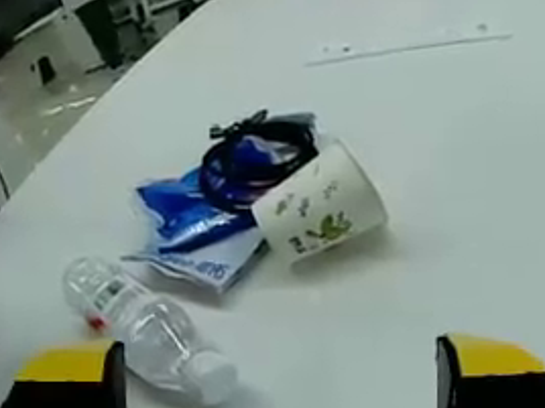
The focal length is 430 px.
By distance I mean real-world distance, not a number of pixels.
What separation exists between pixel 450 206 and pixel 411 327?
0.107 meters

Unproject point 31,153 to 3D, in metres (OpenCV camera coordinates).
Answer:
(-1.880, -0.359, 2.960)

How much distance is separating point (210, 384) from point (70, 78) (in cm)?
477.3

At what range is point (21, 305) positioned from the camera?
15.45 inches

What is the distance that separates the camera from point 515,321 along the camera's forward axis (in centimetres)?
22.0

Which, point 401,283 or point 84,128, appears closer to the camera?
point 401,283

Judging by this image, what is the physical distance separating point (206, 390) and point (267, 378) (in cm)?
4.0

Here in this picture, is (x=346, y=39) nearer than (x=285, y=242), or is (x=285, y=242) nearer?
(x=285, y=242)

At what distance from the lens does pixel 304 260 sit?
319 mm

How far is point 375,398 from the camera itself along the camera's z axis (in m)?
0.222

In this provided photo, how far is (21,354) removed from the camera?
1.105 ft

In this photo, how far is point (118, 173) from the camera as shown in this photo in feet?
1.743

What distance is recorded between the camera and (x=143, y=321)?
25.7 centimetres

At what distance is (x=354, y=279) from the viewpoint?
11.45 inches

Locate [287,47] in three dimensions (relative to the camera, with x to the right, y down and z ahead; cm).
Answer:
(2.4, -25.1, 65.9)

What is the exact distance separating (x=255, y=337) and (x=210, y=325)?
0.039m

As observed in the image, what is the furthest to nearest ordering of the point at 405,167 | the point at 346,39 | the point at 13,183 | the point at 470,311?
1. the point at 13,183
2. the point at 346,39
3. the point at 405,167
4. the point at 470,311

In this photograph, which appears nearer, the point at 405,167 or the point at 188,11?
the point at 405,167

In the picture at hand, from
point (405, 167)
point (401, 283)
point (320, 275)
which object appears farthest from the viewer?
point (405, 167)

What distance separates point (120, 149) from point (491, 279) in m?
0.508

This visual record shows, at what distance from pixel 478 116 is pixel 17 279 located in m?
0.524

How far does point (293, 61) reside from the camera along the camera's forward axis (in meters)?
0.603

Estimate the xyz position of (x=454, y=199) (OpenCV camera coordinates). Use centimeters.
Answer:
(13.9, -0.1, 30.8)
